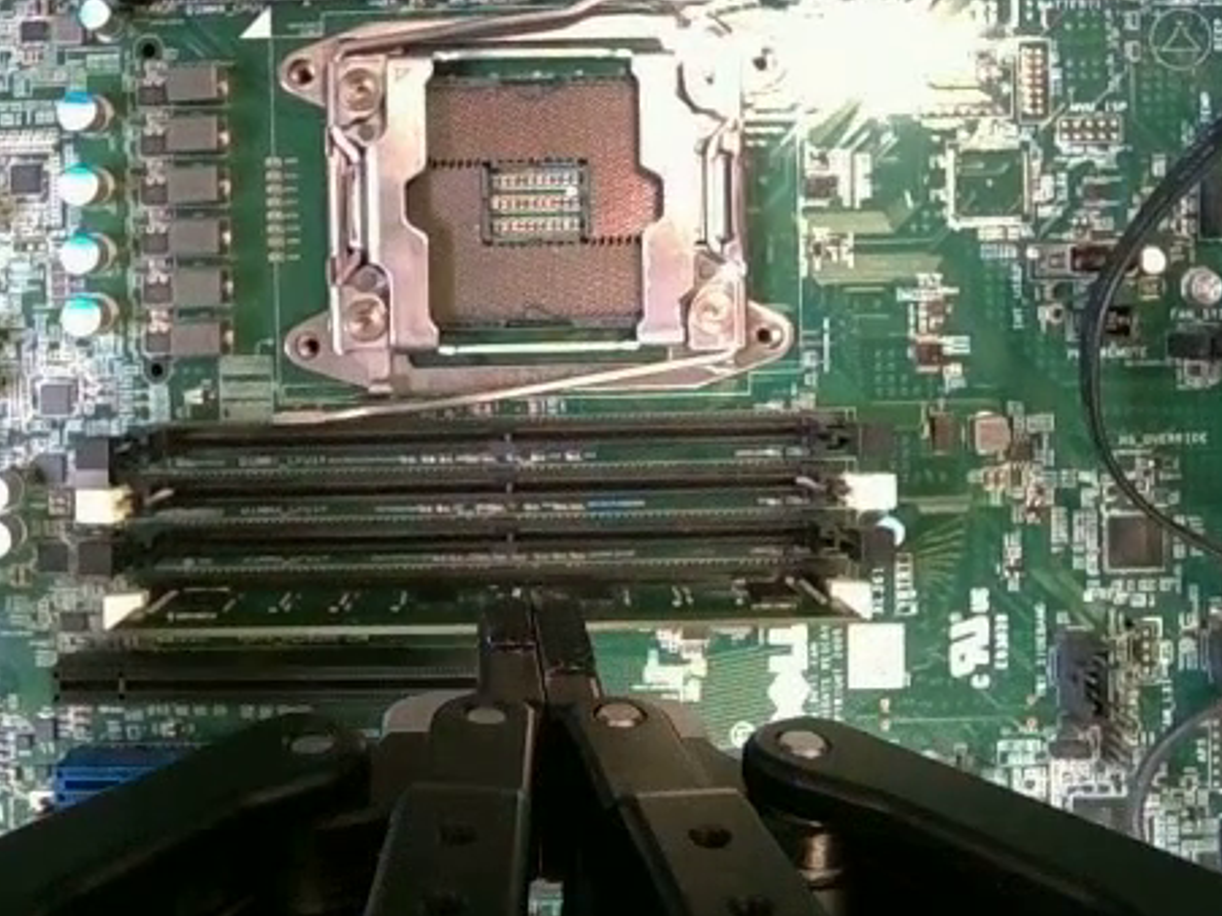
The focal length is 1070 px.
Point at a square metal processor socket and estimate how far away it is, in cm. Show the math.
Position in the image: (527, 199)
Edges: (331, 212), (747, 185)
Span in the image = sqrt((747 - 331)^2 + (212 - 185)^2) = 417 px
Real span: about 8.3 cm
Depth = focal length * real span / span in the image = 1070 * 8.3 / 417 = 21.3 cm
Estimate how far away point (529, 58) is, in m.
0.215
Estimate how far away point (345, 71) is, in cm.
21.3
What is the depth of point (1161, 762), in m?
0.215
